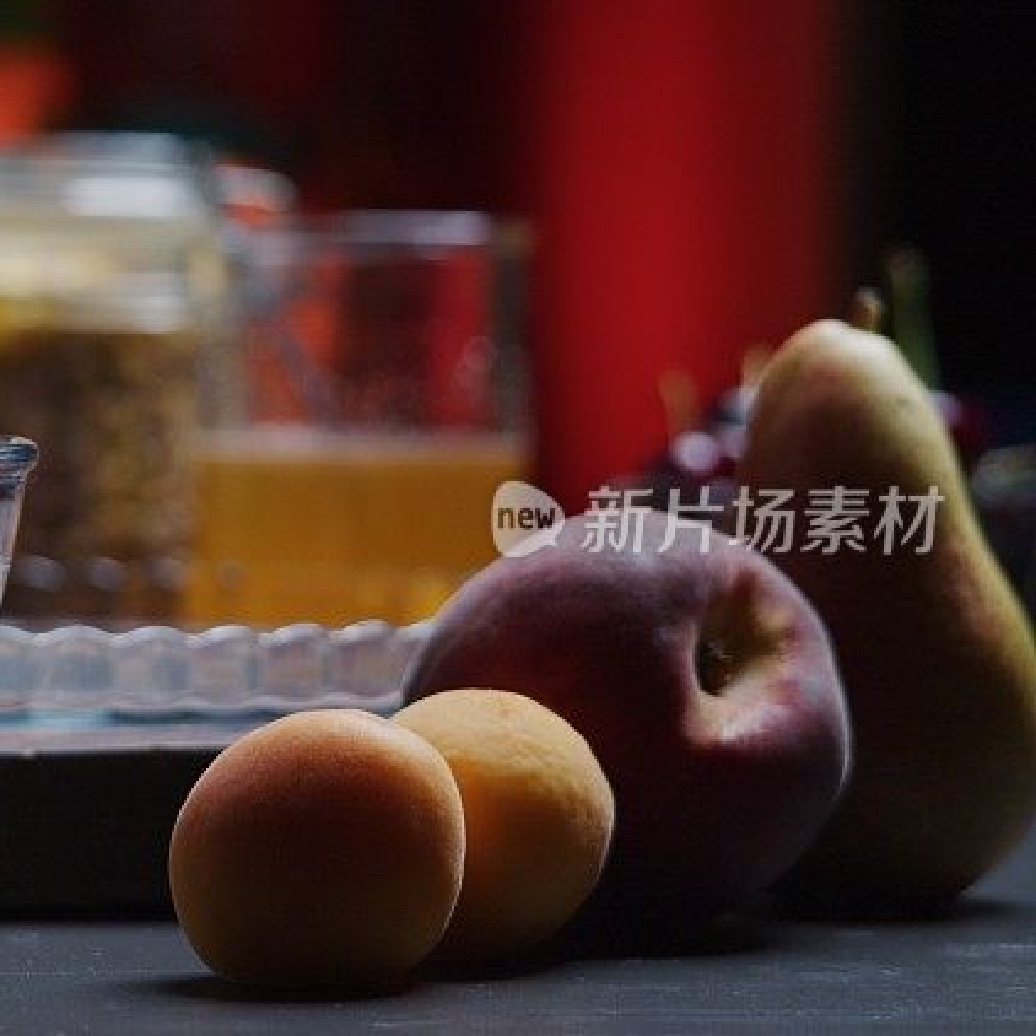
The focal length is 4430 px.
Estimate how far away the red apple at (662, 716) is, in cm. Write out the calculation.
Endpoints: (501, 557), (771, 888)
Physical size ≈ 7.7 cm
Size in the image = √((771 - 501)² + (888 - 557)²) = 427 px
Distance = focal length × physical size / size in the image = 4430 × 7.7 / 427 = 79.9 cm
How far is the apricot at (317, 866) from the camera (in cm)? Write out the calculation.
Endpoints: (168, 849), (465, 849)
Physical size ≈ 4.9 cm
Size in the image = 465 - 168 = 297 px
Distance = focal length × physical size / size in the image = 4430 × 4.9 / 297 = 73.1 cm
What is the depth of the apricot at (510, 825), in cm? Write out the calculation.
Endpoints: (495, 689), (495, 959)
Physical size ≈ 4.6 cm
Size in the image = 959 - 689 = 270 px
Distance = focal length × physical size / size in the image = 4430 × 4.6 / 270 = 75.5 cm
